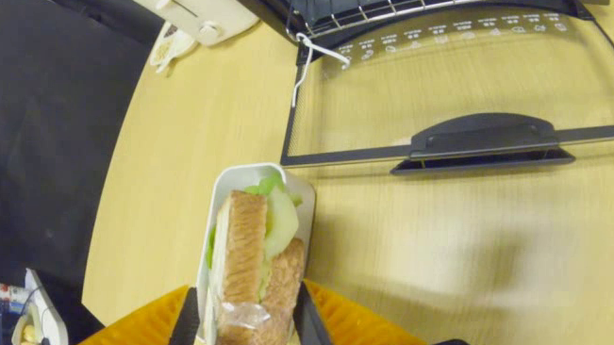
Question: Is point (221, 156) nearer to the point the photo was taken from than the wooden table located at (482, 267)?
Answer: no

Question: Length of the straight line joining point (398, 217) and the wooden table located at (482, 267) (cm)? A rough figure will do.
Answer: 7 cm

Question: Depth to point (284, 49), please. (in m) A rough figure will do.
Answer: 0.32 m

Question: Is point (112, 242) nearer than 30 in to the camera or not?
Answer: yes

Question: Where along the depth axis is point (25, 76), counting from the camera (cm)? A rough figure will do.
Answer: 53 cm

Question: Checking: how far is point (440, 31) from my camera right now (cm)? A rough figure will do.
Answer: 22 cm

